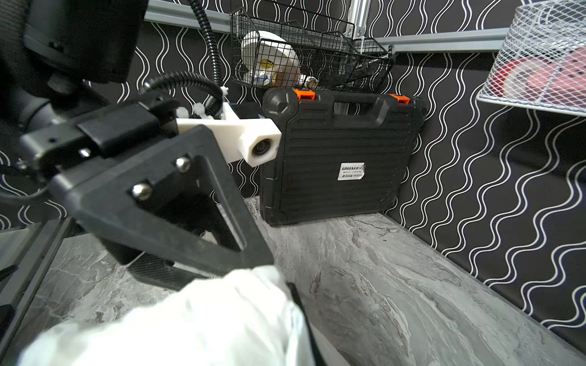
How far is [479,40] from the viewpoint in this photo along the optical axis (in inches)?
14.10

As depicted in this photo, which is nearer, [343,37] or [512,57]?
[512,57]

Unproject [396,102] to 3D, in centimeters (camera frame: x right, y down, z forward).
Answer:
(23.3, -14.9, 42.6)

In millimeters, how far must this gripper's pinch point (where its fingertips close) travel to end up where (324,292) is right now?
300

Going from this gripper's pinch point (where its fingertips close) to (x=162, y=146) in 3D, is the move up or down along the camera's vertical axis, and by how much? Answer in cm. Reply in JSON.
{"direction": "up", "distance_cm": 6.5}

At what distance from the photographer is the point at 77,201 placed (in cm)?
7.1

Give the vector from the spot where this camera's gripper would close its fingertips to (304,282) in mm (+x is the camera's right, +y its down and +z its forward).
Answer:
(36, 122, 274)

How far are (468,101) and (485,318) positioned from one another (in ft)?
1.223

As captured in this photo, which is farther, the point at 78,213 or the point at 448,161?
the point at 448,161

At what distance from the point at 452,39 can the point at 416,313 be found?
47.2cm

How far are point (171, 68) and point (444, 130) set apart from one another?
607mm

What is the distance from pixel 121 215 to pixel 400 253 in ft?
1.667

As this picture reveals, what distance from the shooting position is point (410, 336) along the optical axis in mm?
307

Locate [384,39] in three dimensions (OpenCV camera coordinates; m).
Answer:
(0.248, -0.322, 0.504)

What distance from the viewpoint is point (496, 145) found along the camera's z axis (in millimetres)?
388

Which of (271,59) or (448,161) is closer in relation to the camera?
(271,59)

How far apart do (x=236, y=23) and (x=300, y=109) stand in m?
0.221

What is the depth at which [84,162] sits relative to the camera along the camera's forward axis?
0.085 m

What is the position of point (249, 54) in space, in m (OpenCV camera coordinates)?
(-0.063, -0.211, 0.370)

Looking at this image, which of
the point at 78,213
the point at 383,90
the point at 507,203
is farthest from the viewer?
the point at 383,90

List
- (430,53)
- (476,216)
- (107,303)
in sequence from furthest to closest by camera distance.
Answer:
1. (430,53)
2. (476,216)
3. (107,303)

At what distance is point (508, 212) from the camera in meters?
0.386

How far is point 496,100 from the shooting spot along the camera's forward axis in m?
0.274

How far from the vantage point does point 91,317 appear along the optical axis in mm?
292

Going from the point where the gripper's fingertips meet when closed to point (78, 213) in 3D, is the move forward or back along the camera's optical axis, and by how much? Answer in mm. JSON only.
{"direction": "back", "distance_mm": 24}

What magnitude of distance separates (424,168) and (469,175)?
8.9 centimetres

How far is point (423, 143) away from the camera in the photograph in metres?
0.498
